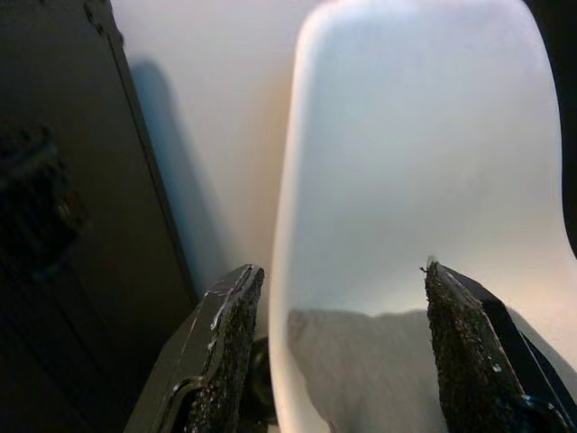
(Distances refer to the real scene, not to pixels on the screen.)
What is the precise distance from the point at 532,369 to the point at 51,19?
390mm

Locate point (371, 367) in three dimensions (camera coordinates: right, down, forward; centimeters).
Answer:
(7.3, 13.8, 33.1)

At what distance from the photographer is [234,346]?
0.084 metres

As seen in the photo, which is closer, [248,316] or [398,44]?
[248,316]

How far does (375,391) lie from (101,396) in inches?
10.18

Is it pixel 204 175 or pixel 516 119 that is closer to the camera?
pixel 516 119

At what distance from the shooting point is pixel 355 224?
37.7 cm

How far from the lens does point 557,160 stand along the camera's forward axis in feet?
1.366

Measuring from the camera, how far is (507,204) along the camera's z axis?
434 mm

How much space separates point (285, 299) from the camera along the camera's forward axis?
1.167ft

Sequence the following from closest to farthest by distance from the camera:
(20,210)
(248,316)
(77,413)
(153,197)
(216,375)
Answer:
1. (216,375)
2. (248,316)
3. (20,210)
4. (77,413)
5. (153,197)

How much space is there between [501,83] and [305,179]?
0.235 metres

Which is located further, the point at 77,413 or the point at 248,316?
the point at 77,413

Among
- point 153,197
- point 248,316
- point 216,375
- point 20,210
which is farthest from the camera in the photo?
point 153,197

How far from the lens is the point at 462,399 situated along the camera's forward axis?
83 millimetres

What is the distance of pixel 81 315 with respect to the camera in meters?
0.314

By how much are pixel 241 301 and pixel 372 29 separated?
0.312 m

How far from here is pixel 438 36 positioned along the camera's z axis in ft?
1.139

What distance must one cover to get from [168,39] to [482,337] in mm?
511

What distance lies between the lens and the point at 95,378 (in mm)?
338

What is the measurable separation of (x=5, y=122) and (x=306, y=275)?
264 millimetres

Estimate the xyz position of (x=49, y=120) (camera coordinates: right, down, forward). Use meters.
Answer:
(-0.191, -0.075, 0.287)

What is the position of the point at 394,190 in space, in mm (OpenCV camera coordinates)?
(109, -26, 387)
